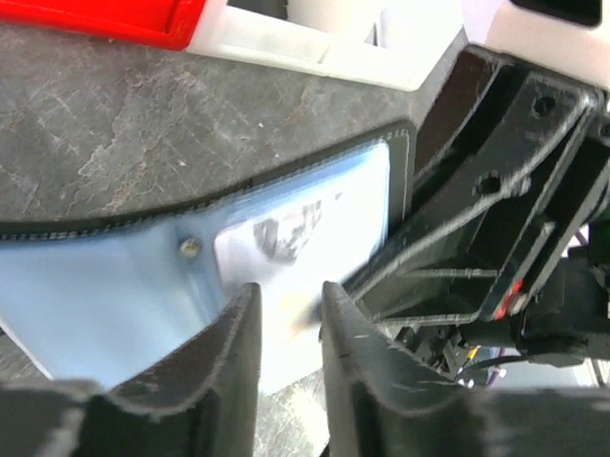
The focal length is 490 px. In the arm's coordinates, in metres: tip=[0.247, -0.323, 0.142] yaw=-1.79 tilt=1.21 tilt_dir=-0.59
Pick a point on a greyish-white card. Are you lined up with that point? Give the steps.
Greyish-white card: pixel (307, 229)
Going straight down, the gripper lands at: (105, 304)
Gap right in the picture ≈ 0.003 m
Gap up in the picture ≈ 0.019 m
Picture right, in the arm's axes = (cos(yaw), sin(yaw)) = (cos(-1.79), sin(-1.79)) = (-0.217, -0.976)
Picture up, in the arm's axes = (-sin(yaw), cos(yaw)) = (0.976, -0.217)
Move = gap right × picture right + gap up × picture up = 0.003 × (-0.217, -0.976) + 0.019 × (0.976, -0.217) = (0.018, -0.007) m
New position = tip + move = (0.247, -0.323) + (0.018, -0.007) = (0.265, -0.330) m
Length of the move = √(0.018² + (-0.007)²) = 0.019 m
Lined up (within 0.02 m)? 0.019 < 0.02, so yes
